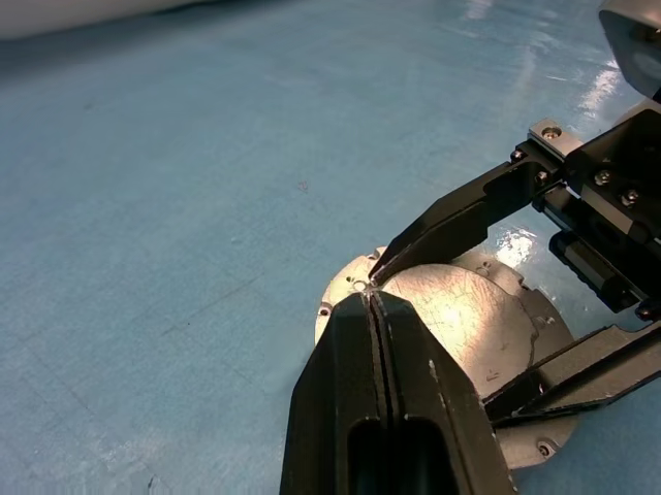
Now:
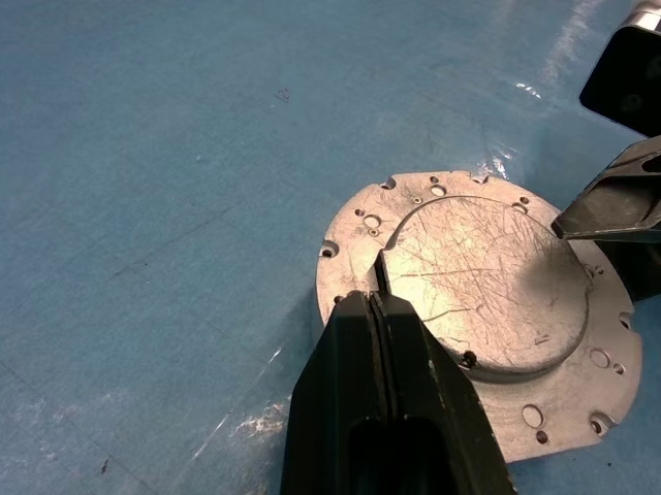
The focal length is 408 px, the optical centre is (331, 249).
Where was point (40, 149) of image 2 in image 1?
[114, 236]
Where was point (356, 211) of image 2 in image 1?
[347, 278]
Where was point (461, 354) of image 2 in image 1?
hidden
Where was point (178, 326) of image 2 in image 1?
[211, 372]
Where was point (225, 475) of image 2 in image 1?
[244, 494]
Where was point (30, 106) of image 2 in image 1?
[108, 204]
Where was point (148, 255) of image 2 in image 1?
[191, 316]
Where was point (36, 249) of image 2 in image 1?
[107, 313]
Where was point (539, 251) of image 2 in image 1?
[494, 306]
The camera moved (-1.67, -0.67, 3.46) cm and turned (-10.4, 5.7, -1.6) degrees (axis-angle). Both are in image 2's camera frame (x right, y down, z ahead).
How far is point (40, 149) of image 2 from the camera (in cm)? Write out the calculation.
Same point in image 1: (114, 236)
Lens distortion: too large to triangulate
Depth by eye ~ 17.6 cm
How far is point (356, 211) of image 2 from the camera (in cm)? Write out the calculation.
Same point in image 1: (347, 278)
Lens distortion: small
With the camera's turn undone = (347, 278) rotated by (10.4, -5.7, 1.6) degrees = (306, 204)
Shift in x = 306 - 356 = -50 px
Pixels from centre = 306 - 331 = -25 px
Depth = (focal length * move right - pixels from centre * move ahead) / shift = (408 * (-1.67) - (-25) * 3.46) / (-50) = (-681.36 - (-86.5)) / (-50) = -594.86 / (-50) = 11.9 cm
